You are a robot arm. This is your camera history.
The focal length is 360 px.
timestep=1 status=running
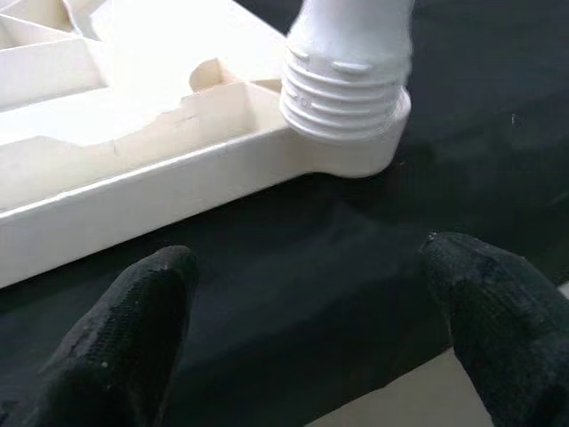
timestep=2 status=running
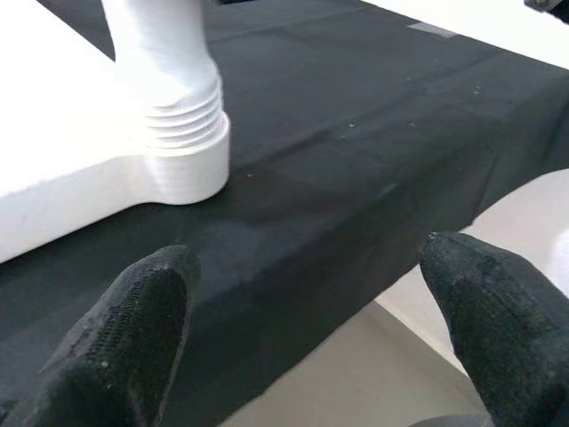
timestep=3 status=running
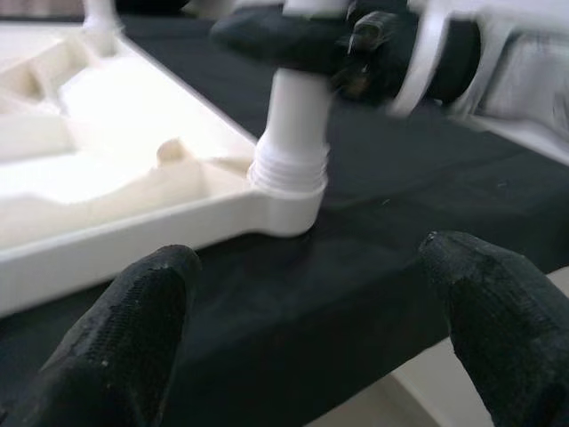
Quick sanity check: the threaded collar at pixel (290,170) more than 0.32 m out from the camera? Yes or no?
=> no
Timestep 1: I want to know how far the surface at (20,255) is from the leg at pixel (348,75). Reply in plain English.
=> ~0.153 m
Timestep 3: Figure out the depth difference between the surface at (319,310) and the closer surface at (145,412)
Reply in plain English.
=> The surface at (319,310) is farther by 0.150 m.
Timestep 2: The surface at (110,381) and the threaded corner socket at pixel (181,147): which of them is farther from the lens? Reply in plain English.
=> I'd go with the threaded corner socket at pixel (181,147).
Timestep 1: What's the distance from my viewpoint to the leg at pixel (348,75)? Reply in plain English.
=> Depth: 0.144 m.
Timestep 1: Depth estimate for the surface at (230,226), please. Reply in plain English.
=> It's about 0.188 m away.
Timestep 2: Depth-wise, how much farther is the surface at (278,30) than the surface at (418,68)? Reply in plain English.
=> That's about 0.060 m.
